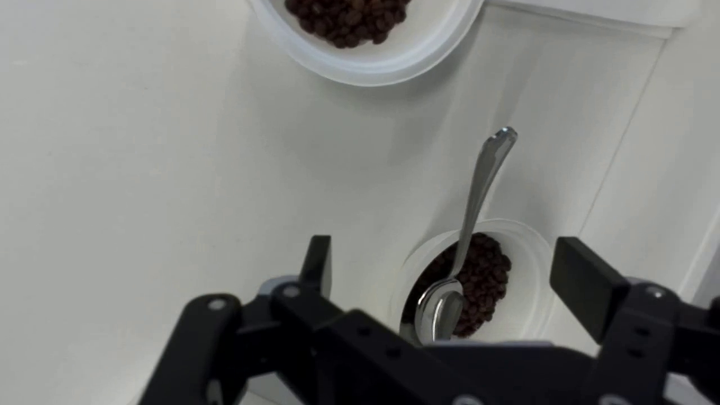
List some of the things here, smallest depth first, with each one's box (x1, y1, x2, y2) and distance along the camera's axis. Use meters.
white plastic bowl: [248, 0, 484, 87], 0.253 m
brown coffee bean: [314, 20, 328, 37], 0.254 m
metal spoon: [415, 127, 518, 345], 0.324 m
white plastic bowl: [388, 219, 555, 342], 0.392 m

